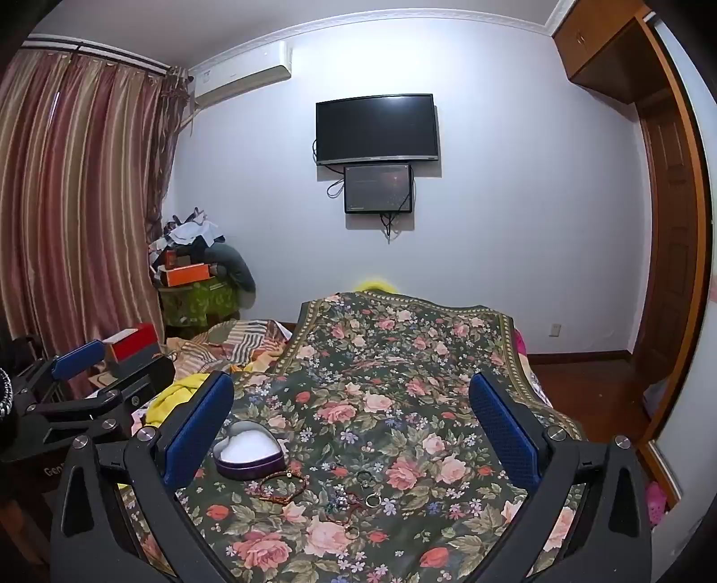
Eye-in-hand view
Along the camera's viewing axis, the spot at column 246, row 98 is 160 cm out.
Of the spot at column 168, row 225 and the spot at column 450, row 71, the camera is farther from the spot at column 168, row 225.
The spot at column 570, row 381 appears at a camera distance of 131 cm.
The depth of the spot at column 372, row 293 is 105 cm.
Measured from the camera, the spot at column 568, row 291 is 140 cm away.
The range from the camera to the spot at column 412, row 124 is 136 cm.
